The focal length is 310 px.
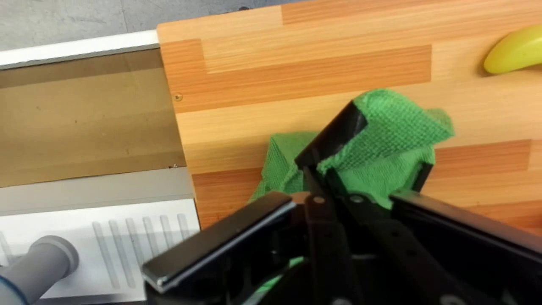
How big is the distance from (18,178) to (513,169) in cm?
58.1

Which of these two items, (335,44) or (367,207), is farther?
(335,44)

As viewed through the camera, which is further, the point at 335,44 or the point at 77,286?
the point at 77,286

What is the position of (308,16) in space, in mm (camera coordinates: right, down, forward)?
(31, -110, 251)

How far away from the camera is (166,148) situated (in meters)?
0.402

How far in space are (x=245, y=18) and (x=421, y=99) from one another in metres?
0.164

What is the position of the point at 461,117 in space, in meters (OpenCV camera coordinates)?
(0.165, -0.030, 0.269)

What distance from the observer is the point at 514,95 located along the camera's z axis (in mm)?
261

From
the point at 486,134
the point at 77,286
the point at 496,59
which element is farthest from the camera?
the point at 77,286

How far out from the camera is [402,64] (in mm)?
258

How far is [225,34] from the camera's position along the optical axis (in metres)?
0.260

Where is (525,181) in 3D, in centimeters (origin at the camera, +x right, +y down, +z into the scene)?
(23.3, 2.6, 28.3)

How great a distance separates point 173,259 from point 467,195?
292mm

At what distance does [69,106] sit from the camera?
384mm

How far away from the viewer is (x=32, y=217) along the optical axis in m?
0.325

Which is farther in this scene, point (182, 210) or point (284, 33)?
point (182, 210)

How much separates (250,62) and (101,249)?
0.254 meters

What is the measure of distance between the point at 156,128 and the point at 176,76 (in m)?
0.139

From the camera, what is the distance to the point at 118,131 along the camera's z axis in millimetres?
394

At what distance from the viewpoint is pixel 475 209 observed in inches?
11.58

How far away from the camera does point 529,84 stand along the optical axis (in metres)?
0.257

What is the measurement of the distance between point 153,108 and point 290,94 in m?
0.196

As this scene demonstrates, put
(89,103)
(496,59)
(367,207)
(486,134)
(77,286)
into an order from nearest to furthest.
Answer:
(367,207), (496,59), (486,134), (77,286), (89,103)
